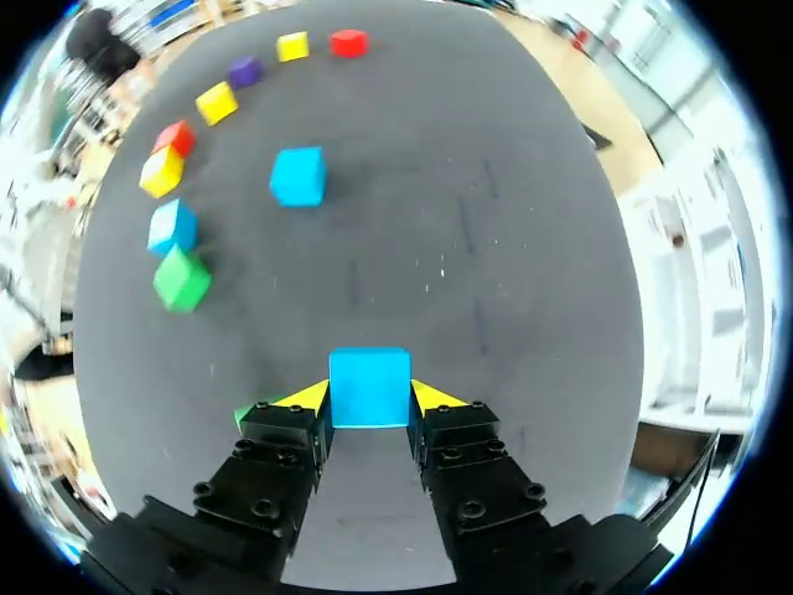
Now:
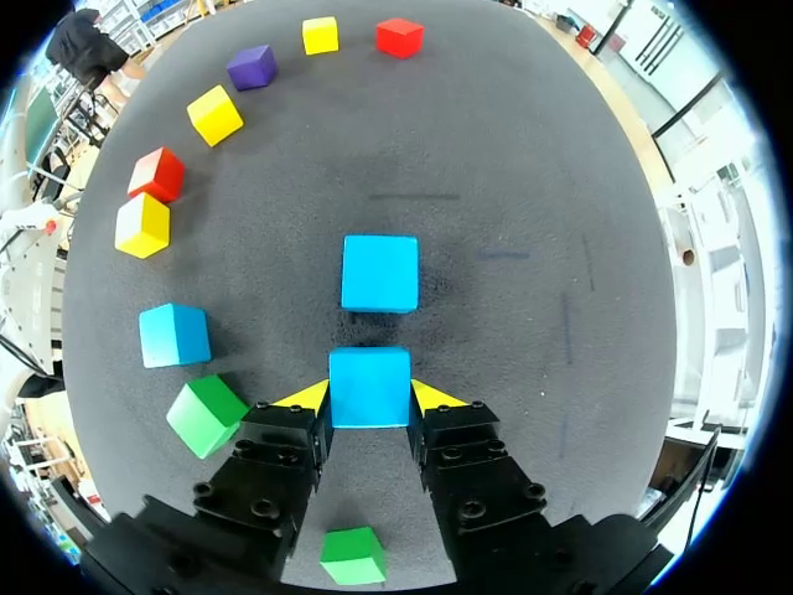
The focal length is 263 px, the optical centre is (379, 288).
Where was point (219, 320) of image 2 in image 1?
[207, 223]
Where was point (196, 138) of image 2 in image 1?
[200, 120]
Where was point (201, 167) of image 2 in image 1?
[205, 141]
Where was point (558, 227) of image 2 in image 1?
[461, 155]
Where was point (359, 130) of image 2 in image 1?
[312, 107]
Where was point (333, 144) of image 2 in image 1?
[294, 117]
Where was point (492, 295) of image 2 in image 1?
[393, 196]
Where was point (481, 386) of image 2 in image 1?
[384, 260]
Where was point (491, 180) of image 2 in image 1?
[401, 128]
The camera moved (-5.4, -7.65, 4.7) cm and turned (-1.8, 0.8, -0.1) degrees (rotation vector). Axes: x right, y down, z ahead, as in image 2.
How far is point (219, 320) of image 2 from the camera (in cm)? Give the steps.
In image 1: (207, 223)
Lens distortion: too large to triangulate
Depth by eye ≈ 12.7 cm
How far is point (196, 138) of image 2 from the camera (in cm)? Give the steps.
In image 1: (200, 120)
Lens distortion: too large to triangulate
Depth by eye ≈ 14.5 cm
